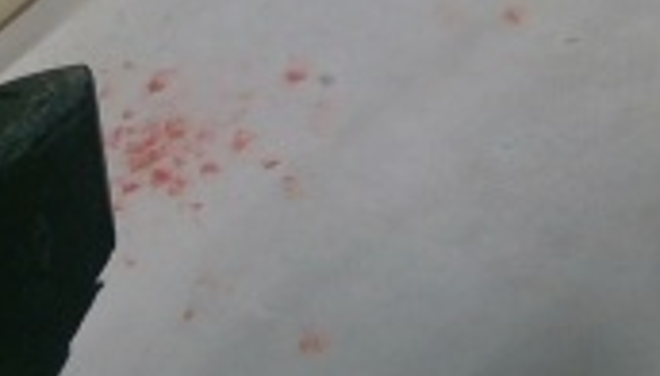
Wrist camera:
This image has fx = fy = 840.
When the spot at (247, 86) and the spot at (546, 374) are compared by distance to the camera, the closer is the spot at (546, 374).
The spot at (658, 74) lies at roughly 145 mm from the camera.
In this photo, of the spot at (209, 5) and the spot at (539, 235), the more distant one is the spot at (209, 5).
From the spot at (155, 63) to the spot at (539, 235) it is 95 mm.
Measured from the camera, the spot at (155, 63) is 186 mm away.
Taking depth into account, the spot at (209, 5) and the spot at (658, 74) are 100 mm apart.
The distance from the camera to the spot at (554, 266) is 134 mm.
